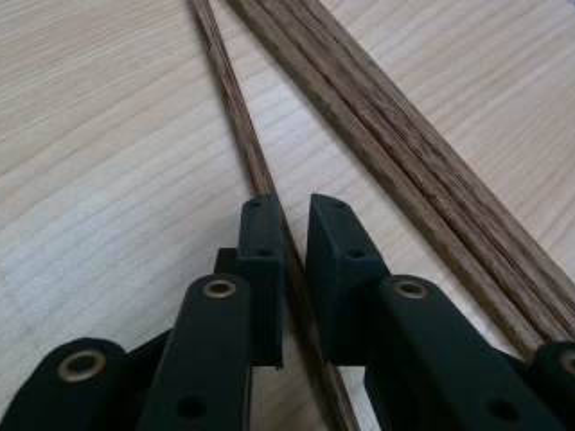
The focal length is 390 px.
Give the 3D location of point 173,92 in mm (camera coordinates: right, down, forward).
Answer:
(-39, -42, 129)

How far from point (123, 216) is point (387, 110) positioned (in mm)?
90

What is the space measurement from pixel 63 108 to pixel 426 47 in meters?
0.130

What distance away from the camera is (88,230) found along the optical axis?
10.8 centimetres

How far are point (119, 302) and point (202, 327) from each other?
54mm

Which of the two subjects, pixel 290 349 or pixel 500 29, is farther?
pixel 500 29

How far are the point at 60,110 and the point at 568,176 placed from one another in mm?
168

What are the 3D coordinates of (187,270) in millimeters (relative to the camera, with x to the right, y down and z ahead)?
(-28, 15, 108)

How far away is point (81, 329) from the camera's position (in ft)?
0.324

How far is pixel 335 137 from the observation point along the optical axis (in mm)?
129

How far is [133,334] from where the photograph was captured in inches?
3.93

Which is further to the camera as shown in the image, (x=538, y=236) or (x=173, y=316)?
(x=538, y=236)

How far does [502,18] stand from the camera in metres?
0.159

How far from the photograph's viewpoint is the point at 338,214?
0.090 m

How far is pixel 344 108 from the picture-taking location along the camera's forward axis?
12.9 cm

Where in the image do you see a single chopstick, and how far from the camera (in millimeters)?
(236, 115), 127 millimeters

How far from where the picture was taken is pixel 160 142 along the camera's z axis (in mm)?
121

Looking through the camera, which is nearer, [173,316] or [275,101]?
[173,316]
